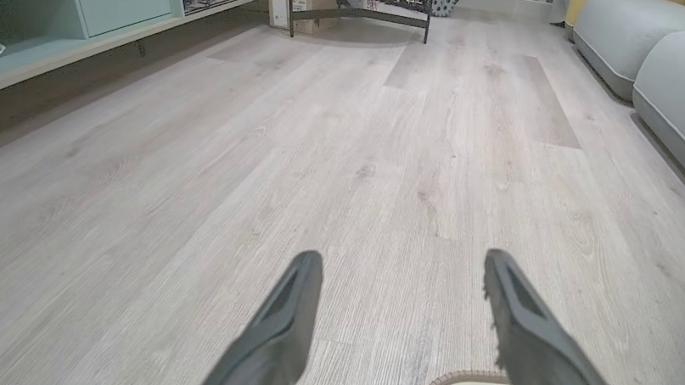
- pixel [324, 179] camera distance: 1.07 meters
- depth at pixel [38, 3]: 1.27 meters
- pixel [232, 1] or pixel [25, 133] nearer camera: pixel [25, 133]
